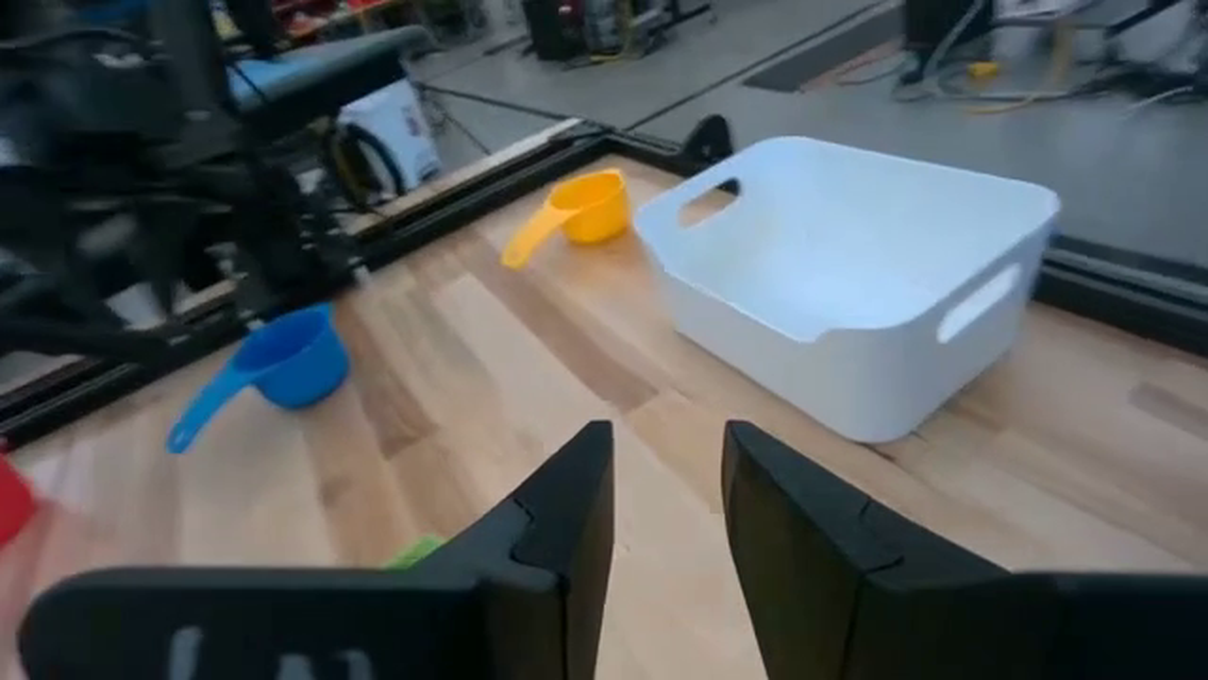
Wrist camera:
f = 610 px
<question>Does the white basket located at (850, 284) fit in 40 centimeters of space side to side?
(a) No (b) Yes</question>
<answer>(b)</answer>
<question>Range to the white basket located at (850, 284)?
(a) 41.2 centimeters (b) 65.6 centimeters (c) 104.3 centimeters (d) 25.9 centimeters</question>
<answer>(a)</answer>
